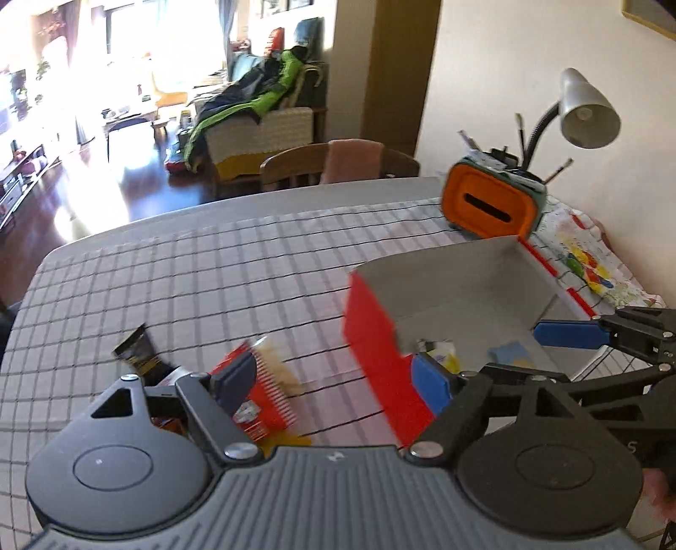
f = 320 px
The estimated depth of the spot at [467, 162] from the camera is 51.3 cm.
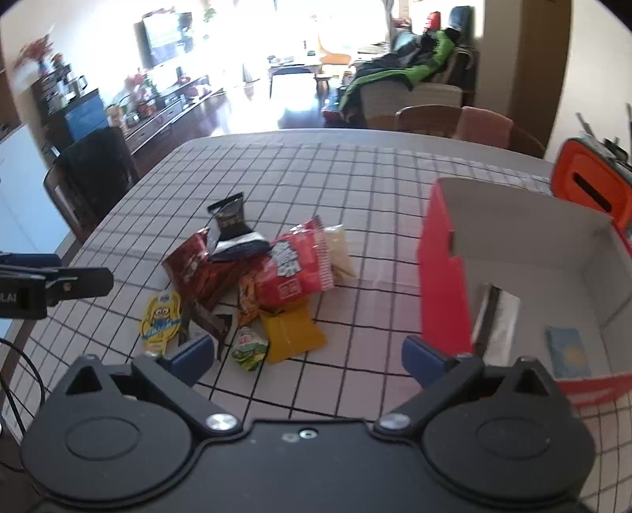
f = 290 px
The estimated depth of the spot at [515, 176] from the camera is 47.4 cm.
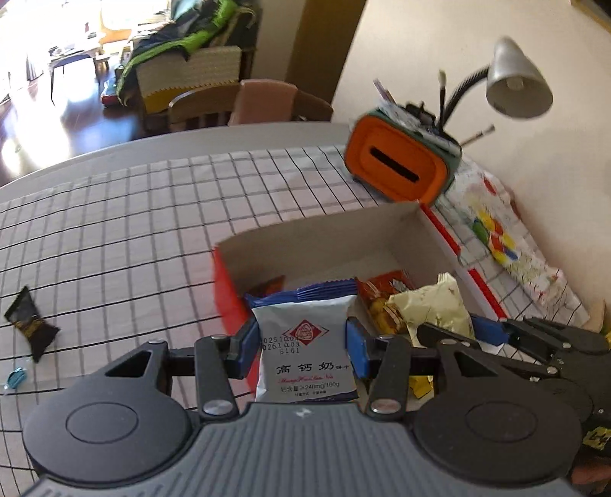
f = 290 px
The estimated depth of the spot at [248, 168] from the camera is 49.3 cm.
